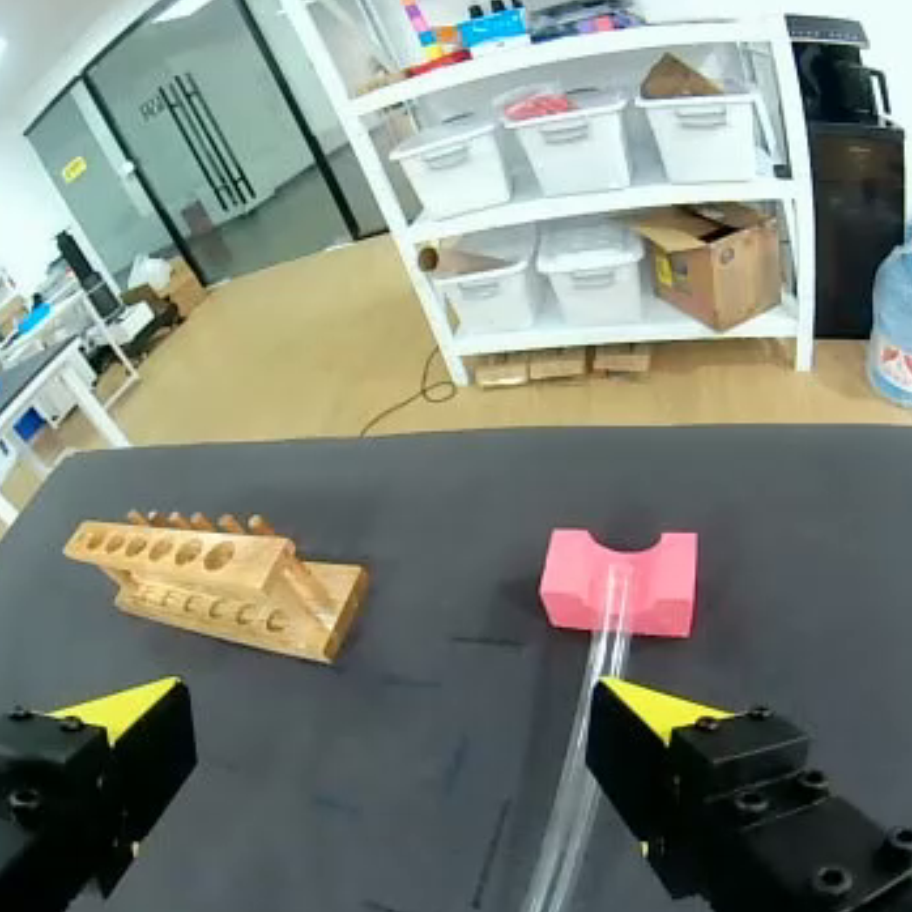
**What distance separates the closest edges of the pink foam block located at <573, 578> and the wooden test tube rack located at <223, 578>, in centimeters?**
12.4 centimeters

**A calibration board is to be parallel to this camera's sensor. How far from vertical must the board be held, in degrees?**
40°

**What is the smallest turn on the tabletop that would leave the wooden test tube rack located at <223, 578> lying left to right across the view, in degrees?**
13°

